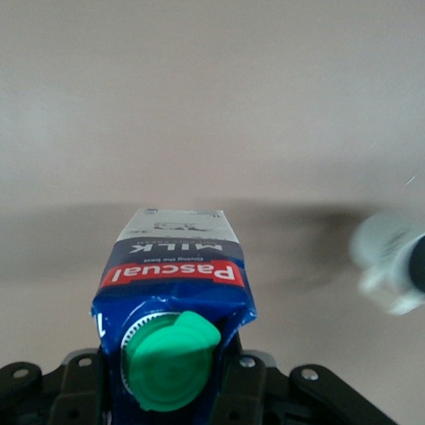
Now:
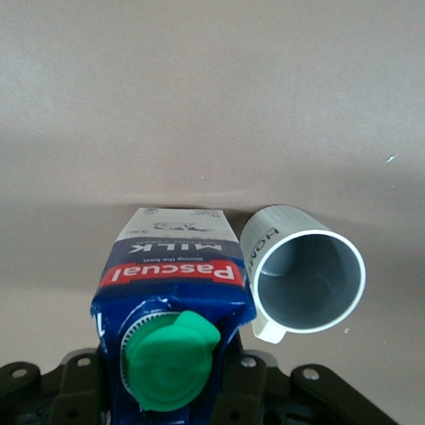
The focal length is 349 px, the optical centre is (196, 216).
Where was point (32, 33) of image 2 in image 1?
[172, 132]
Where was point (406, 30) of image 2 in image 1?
[408, 100]
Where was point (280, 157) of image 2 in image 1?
[337, 189]
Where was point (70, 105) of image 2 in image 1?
[198, 174]
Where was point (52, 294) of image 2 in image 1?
hidden
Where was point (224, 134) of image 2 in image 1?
[299, 179]
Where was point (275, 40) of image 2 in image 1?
[327, 117]
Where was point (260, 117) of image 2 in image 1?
[322, 166]
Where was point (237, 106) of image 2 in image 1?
[306, 160]
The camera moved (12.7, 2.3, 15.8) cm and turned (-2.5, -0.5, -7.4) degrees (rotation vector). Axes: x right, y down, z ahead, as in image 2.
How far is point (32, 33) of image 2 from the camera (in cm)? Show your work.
Match in image 1: (172, 132)
Lens distortion: small
Corrected for the turn = (172, 132) rotated by (2.5, 0.5, 7.4) degrees = (187, 114)
Parallax in x = 187 - 32 = 155 px
Pixels from centre = 187 - 196 = -9 px
Depth = (focal length * move right - pixels from centre * move ahead) / parallax = (349 * 12.7 - (-9) * 15.8) / 155 = (4432.3 - (-142.2)) / 155 = 4574.5 / 155 = 29.5 cm
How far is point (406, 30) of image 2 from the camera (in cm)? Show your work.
Match in image 1: (408, 100)
Lens distortion: small
Corrected for the turn = (408, 100) rotated by (2.5, 0.5, 7.4) degrees = (430, 111)
Parallax in y = 111 - 30 = 81 px
Pixels from centre = 111 - 216 = -105 px
Depth = (focal length * move down - pixels from centre * move ahead) / parallax = (349 * 2.3 - (-105) * 15.8) / 81 = (802.7 - (-1659)) / 81 = 2461.7 / 81 = 30.4 cm
